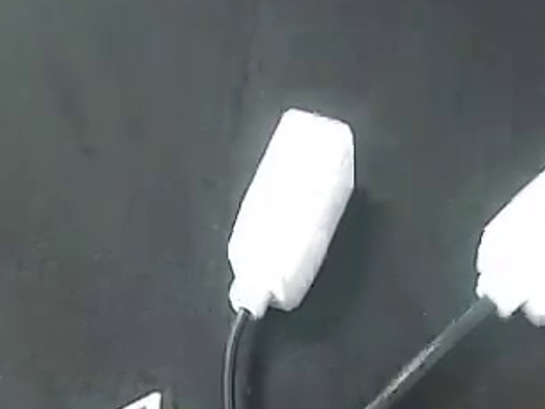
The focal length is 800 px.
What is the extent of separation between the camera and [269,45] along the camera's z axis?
27.7 cm

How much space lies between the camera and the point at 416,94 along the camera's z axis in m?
0.26

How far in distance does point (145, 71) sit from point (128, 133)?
0.082 ft

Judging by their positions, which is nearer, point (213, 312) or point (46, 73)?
point (213, 312)

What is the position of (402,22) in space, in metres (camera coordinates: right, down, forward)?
(0.042, -0.059, 0.274)

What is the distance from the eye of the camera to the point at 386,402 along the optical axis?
213 mm

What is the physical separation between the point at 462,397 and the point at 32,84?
0.597 feet

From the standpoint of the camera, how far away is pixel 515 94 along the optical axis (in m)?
0.26

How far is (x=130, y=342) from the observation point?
0.23 meters

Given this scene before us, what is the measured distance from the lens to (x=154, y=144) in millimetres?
267

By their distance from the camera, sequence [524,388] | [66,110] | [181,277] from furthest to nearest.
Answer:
[66,110] > [181,277] > [524,388]

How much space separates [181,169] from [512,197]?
0.10 m

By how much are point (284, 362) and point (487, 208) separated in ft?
0.24

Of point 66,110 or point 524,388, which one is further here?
point 66,110

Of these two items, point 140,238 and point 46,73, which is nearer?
point 140,238

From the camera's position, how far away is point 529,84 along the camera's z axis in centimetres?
25.5

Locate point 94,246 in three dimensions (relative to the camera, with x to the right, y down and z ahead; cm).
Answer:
(-5.7, 1.3, 25.2)

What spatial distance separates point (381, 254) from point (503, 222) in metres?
0.04

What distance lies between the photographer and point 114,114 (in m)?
0.28

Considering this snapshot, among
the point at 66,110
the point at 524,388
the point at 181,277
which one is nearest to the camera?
the point at 524,388

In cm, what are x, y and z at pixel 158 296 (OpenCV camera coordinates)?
(-3.5, 2.8, 24.0)

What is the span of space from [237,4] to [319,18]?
30 millimetres

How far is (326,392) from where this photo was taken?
21.9 centimetres
